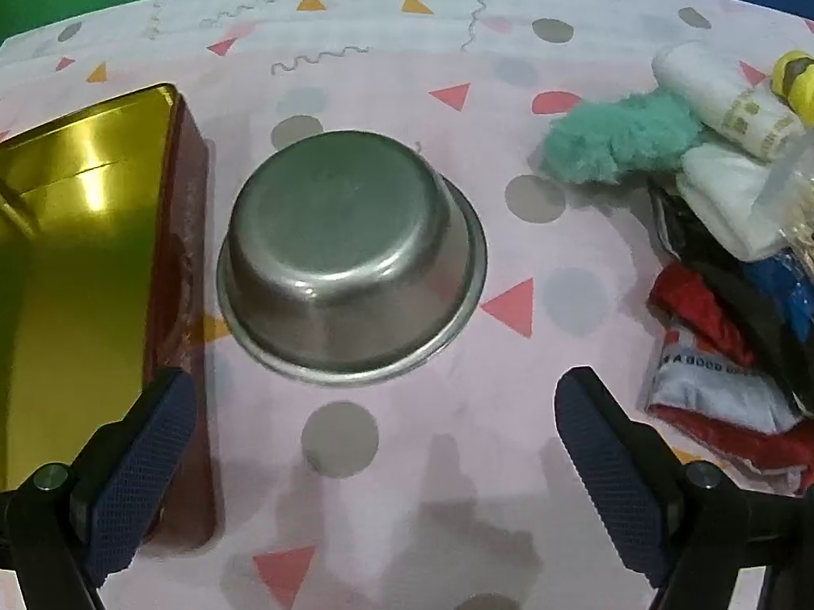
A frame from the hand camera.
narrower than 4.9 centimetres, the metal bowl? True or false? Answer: False.
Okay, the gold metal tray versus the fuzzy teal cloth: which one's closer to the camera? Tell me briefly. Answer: The fuzzy teal cloth is closer to the camera.
